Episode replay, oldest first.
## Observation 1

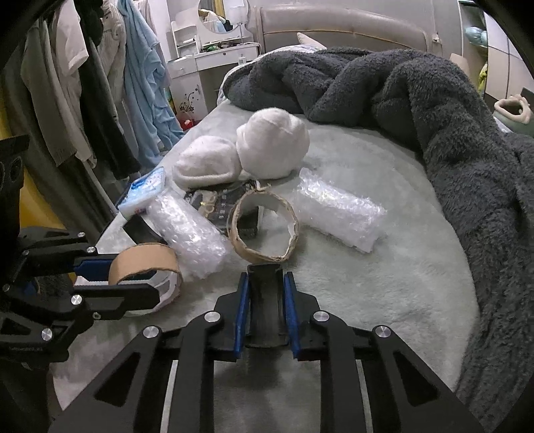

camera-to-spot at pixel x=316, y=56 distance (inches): 11.4
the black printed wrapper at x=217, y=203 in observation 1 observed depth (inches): 6.4
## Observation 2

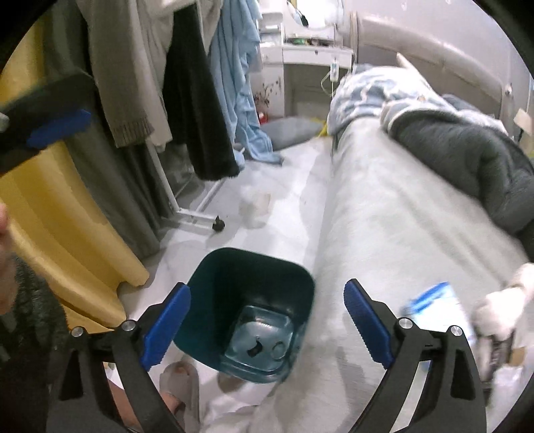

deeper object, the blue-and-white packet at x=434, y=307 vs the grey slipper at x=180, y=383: grey slipper
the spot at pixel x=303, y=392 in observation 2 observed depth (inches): 5.5
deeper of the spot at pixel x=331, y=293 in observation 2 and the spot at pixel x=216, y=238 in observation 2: spot at pixel x=216, y=238 in observation 2
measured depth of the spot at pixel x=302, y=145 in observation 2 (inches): 49.5
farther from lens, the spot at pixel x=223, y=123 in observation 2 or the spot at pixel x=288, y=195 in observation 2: spot at pixel x=288, y=195 in observation 2
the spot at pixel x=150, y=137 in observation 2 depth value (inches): 16.0
